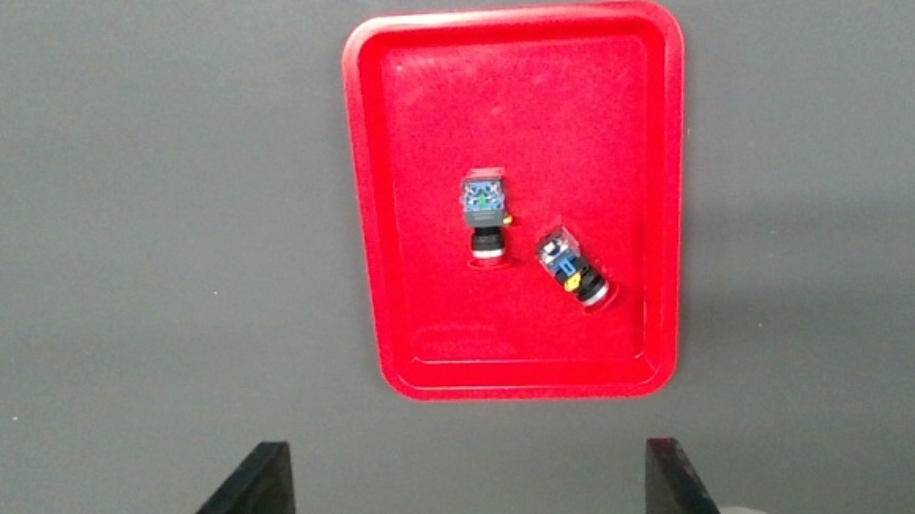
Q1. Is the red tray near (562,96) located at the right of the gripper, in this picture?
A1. Yep

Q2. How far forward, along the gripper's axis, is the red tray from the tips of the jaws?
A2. 0.35m.

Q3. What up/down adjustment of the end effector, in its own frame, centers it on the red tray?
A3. Estimate: 0.16m up.

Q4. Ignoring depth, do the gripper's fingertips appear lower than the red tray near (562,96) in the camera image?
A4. Yep.

